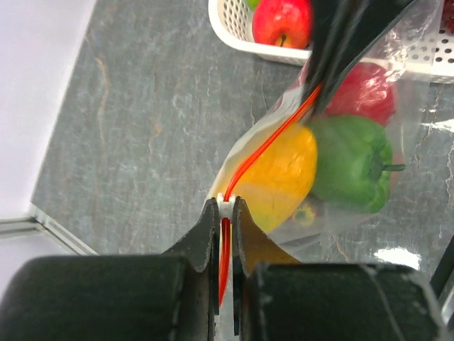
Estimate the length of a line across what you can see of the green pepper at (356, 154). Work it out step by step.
Physical span: about 7.4 cm
Opposite edges: (354, 115), (360, 212)
Span in the image = sqrt((360 - 354)^2 + (212 - 115)^2) = 97 px
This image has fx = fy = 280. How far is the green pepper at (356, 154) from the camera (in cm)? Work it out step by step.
Depth = focal length * physical span / span in the image = 280 * 7.4 / 97 = 21.4 cm
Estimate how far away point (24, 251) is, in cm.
56.8
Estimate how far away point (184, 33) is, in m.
0.470
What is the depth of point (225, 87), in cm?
43.2
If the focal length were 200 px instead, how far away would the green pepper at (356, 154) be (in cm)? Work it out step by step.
Depth = focal length * physical span / span in the image = 200 * 7.4 / 97 = 15.3 cm
